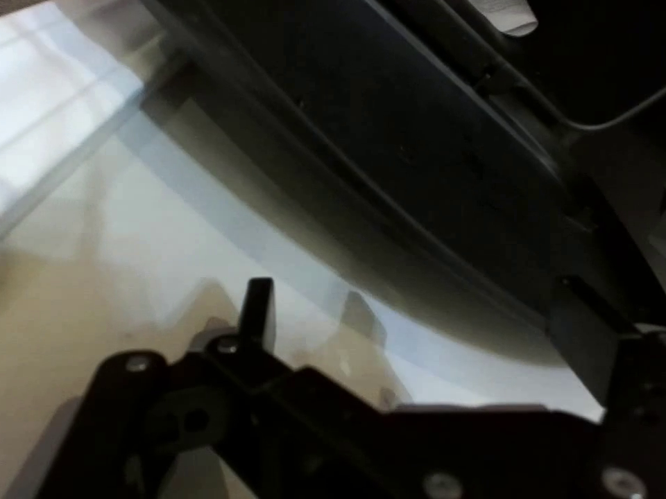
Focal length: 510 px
The spot at pixel column 229, row 163 has a depth from the camera of 23 cm.
The distance between the camera and the spot at pixel column 263, row 328 comes out to 13 cm.
The spot at pixel column 155, row 77 is farther from the camera than the spot at pixel column 28, row 281 by 7 cm.
From where the picture was taken, the spot at pixel column 46, row 185 is about 17 cm away.
The spot at pixel column 205, row 443 is at a depth of 11 cm.
The 3D distance between the spot at pixel column 263, row 328 and the spot at pixel column 205, row 443 comes to 3 cm.
The spot at pixel column 267, row 454 appears at a camera distance of 10 cm.
